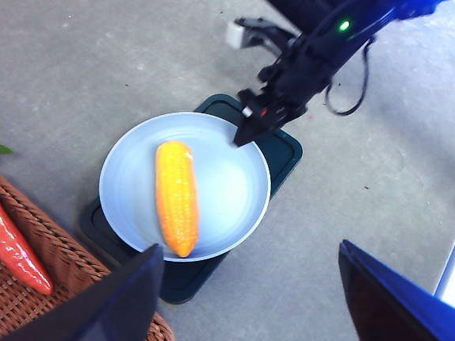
(1) Sweeping the gripper from the image's left edge toward its right edge, which object does it meet first, the red-orange carrot or the yellow-orange corn?
Solution: The red-orange carrot
(2) From this camera angle, which side of the red-orange carrot should you avoid searching to find the yellow-orange corn: left or right?
Solution: Left
